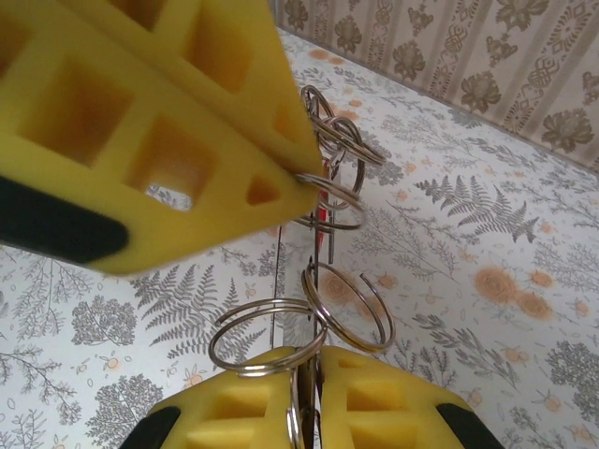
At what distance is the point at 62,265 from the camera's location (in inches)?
15.69

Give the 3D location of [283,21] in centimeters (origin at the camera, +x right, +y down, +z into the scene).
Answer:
(-4.3, -46.1, 82.3)

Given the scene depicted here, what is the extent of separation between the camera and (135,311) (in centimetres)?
36.8

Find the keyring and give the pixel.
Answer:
(348, 311)

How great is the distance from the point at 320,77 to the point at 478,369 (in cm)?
53.1

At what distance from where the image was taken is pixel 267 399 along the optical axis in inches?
2.77

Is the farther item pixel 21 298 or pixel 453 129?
pixel 453 129

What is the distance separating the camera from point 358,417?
61 mm

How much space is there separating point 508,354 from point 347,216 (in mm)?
222

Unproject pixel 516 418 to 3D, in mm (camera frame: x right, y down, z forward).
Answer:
(187, 170, 316)

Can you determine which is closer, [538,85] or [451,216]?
[451,216]

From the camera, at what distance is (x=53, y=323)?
1.173 ft

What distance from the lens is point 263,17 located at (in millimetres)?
58

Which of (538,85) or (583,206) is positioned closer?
(583,206)

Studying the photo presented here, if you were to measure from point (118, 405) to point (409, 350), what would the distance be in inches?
10.53

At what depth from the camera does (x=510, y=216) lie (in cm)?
46.2

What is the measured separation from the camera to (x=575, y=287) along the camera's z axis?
15.74 inches

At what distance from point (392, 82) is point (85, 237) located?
27.20 inches
